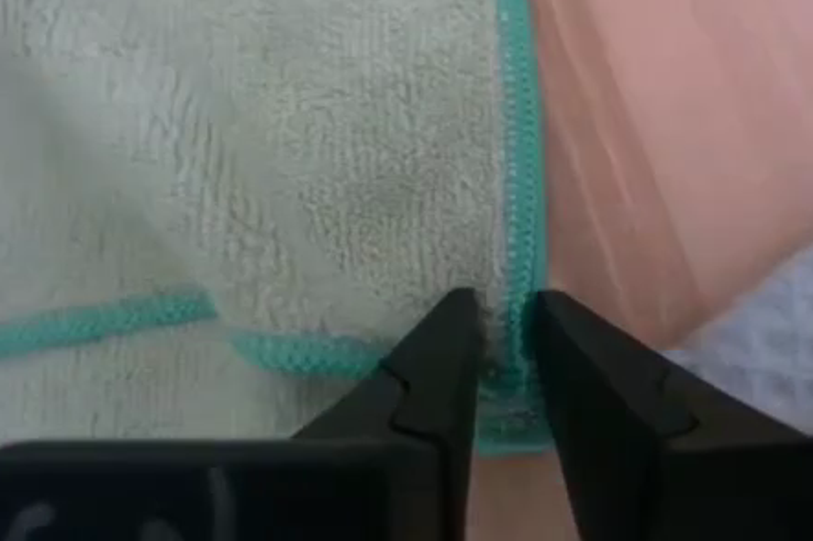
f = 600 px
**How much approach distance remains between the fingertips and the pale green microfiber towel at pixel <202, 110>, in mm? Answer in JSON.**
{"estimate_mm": 22}

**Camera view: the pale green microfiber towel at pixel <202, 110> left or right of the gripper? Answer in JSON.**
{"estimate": "left"}

